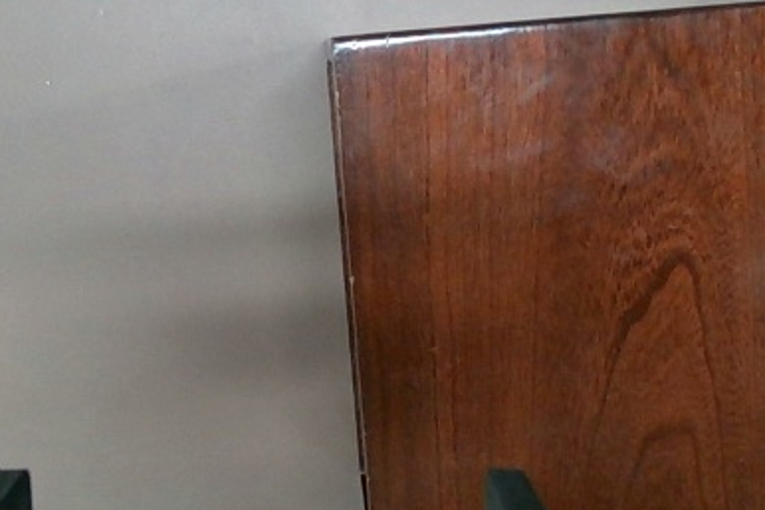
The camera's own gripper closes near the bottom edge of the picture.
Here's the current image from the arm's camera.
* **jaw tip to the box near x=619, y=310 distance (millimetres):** 258
